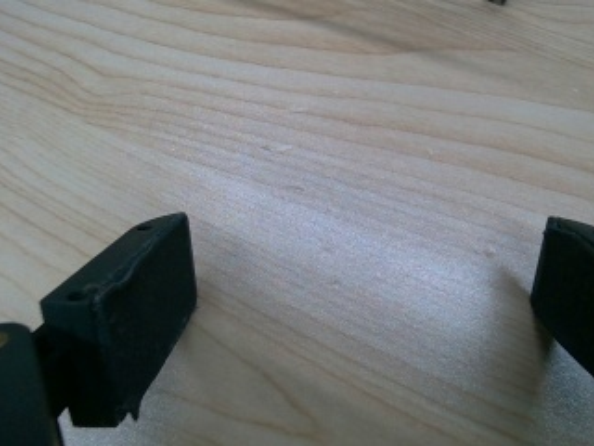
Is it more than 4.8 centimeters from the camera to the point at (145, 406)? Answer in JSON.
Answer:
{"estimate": true}
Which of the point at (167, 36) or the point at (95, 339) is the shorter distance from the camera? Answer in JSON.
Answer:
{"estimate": "point at (95, 339)"}
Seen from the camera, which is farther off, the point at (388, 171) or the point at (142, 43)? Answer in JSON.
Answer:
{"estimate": "point at (142, 43)"}
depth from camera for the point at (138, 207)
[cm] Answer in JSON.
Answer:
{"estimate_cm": 11.6}
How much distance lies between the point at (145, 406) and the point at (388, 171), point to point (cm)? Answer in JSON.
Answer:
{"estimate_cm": 8.5}
